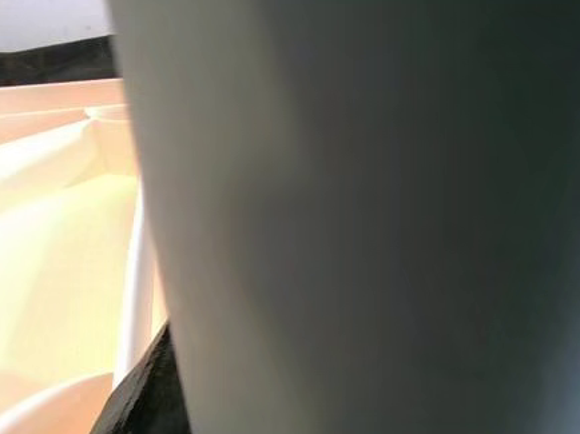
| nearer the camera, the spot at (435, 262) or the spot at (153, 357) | The spot at (435, 262). |
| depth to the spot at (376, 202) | 1.8 inches. |
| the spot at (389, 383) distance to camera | 2.0 inches. |
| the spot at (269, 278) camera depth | 2.0 inches. |
